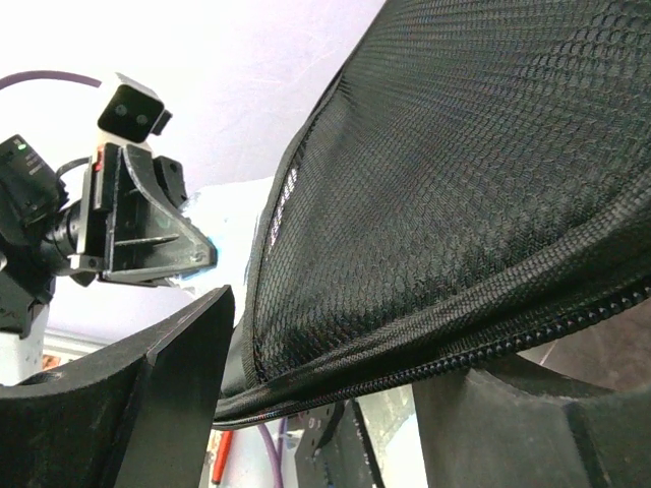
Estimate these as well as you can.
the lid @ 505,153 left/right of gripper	right
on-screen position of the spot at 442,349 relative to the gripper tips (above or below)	below
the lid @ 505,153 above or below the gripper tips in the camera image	above
